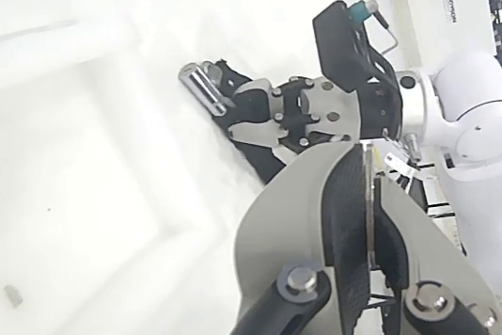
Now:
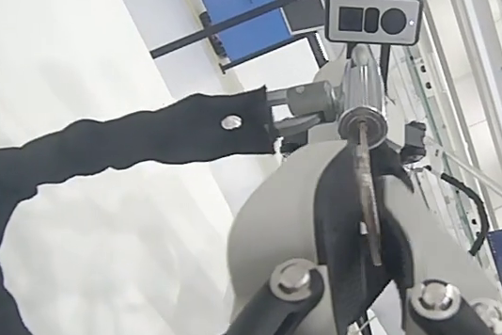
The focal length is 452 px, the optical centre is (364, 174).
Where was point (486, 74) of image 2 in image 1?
out of view
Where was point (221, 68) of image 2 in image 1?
out of view
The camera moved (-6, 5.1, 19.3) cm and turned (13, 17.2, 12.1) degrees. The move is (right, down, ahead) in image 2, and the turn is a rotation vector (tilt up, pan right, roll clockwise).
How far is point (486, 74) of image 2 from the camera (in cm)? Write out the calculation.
In image 1: out of view, so can't triangulate
Depth ≈ 519.2 cm
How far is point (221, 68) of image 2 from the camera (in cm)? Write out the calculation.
In image 1: out of view, so can't triangulate
Depth ≈ 442.4 cm
